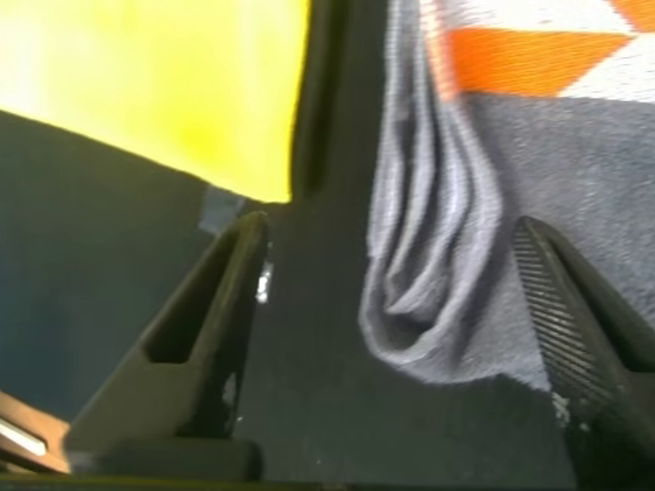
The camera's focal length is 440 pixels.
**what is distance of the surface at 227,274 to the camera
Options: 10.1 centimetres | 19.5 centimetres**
10.1 centimetres

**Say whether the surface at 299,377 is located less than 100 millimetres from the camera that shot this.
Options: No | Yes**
No

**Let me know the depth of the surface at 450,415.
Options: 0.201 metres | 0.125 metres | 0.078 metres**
0.201 metres

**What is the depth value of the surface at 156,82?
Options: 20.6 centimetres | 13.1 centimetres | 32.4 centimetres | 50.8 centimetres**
20.6 centimetres

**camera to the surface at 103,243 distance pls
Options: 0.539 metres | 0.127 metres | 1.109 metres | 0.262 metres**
0.262 metres

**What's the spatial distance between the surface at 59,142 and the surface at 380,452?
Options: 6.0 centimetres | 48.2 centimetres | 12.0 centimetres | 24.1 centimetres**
24.1 centimetres

